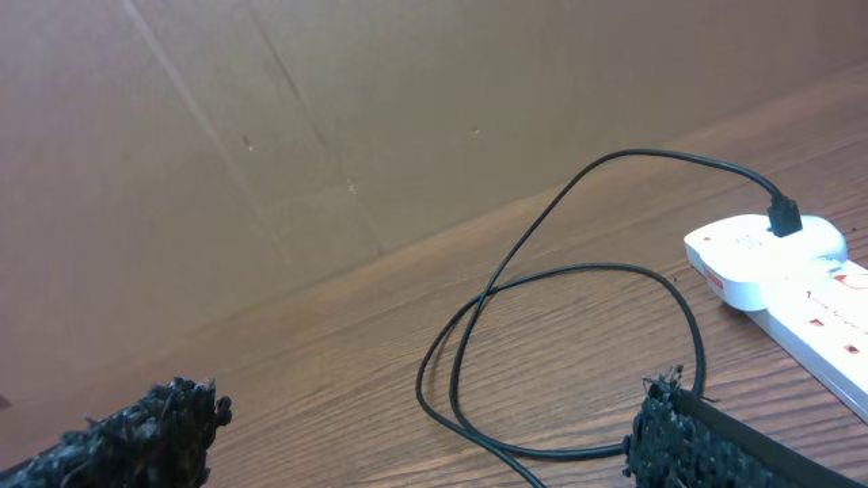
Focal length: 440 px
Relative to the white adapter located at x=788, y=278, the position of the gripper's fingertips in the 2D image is lower.
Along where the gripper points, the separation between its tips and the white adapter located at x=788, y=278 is 15.6 centimeters.
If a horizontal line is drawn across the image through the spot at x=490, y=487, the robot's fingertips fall above it.
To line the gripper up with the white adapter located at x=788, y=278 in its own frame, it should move 21.2 centimeters right and 5.6 centimeters down.
